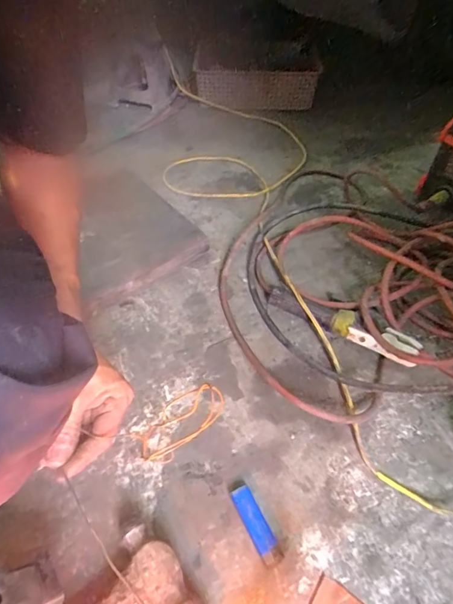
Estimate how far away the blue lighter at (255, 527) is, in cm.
42.7
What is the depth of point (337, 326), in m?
0.57
